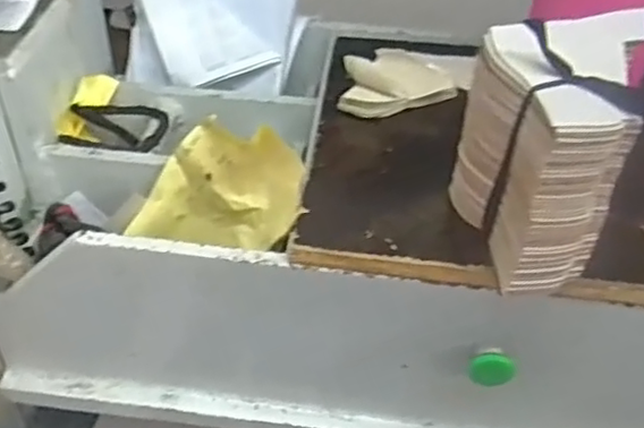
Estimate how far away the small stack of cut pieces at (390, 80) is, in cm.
71.9
